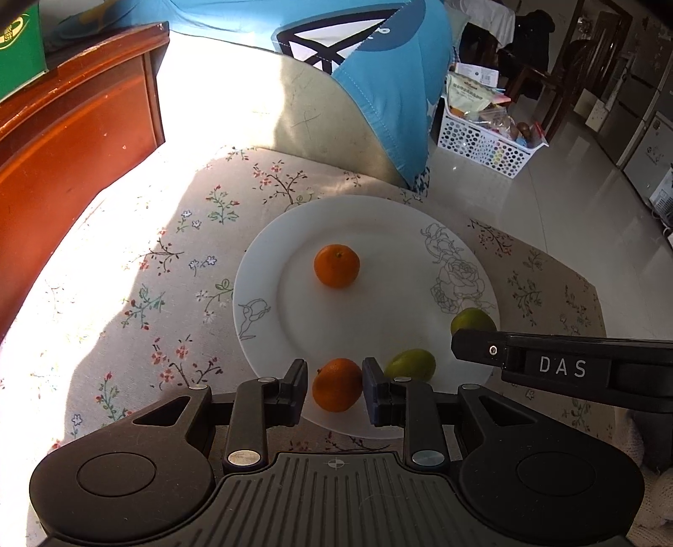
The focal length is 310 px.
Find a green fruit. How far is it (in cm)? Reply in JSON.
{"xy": [414, 363], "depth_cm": 18.4}
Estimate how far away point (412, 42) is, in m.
0.19
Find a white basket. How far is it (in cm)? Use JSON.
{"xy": [463, 137], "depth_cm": 99.2}
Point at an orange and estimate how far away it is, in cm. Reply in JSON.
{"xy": [335, 263], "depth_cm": 21.9}
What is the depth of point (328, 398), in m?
0.14
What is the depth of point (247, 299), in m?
0.21
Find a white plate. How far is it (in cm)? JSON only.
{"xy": [419, 274], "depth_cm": 25.3}
